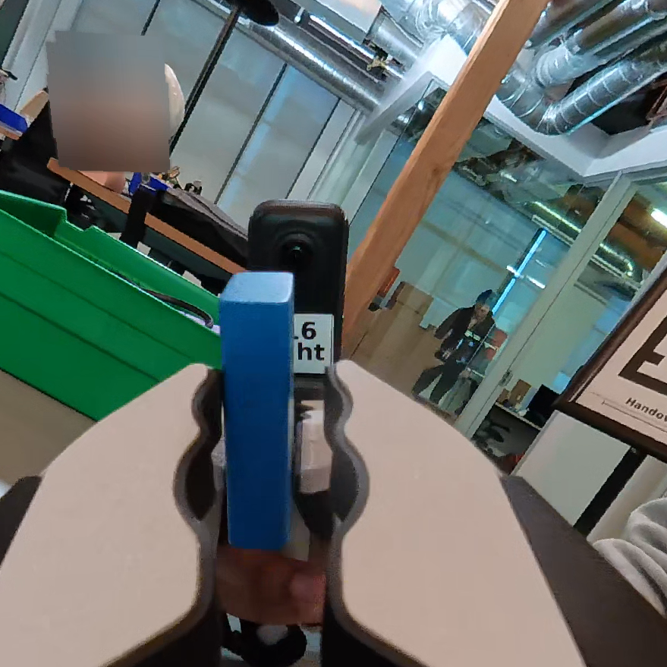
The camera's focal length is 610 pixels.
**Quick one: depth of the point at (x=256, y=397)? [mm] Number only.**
127

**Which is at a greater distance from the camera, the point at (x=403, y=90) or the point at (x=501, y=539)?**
point at (x=403, y=90)

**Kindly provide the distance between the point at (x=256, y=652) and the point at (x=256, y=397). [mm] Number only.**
184

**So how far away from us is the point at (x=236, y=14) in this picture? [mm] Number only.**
3279

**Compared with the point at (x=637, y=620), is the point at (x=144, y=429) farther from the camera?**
yes

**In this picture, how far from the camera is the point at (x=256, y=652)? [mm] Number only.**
255

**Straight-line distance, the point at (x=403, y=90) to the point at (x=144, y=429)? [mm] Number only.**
5389

